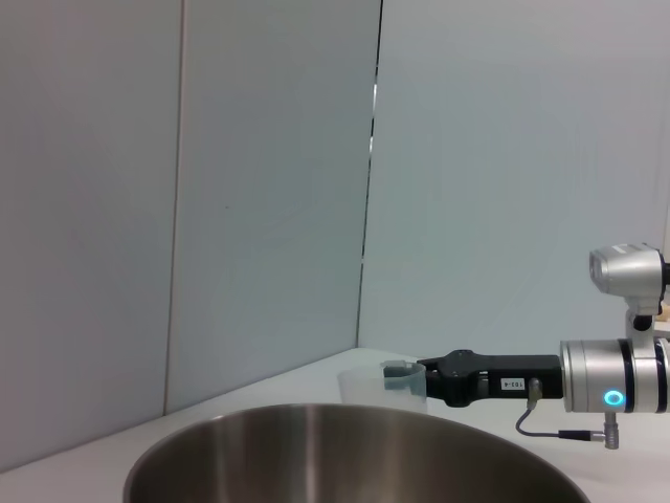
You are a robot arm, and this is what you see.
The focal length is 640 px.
Question: From where the camera is, is pixel (358, 194) the more distant one compared to pixel (252, 345)? Return JSON.
Answer: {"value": true}

Question: From where the camera is, is pixel (375, 289) the more distant one compared to pixel (149, 140)? Return JSON.
Answer: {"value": true}

Question: From where the camera is, is pixel (665, 230) the more distant one compared to pixel (97, 75)? Return JSON.
Answer: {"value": true}

Question: At what distance from the camera does pixel (237, 151) appear in cm? A rough figure will do. Return JSON.
Answer: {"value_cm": 68}

Question: Find the distance between pixel (252, 345) and pixel (665, 230). (Unit: cm) A rough figure will do. Return JSON.
Answer: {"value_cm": 51}

